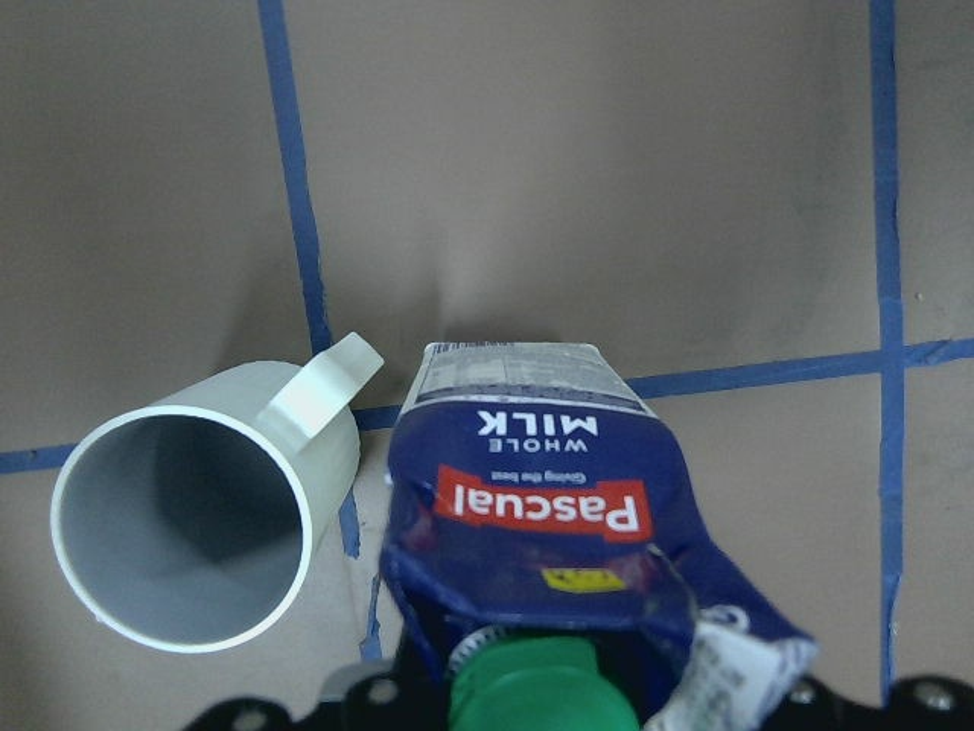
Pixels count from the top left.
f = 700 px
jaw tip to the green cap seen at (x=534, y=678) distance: 5 cm
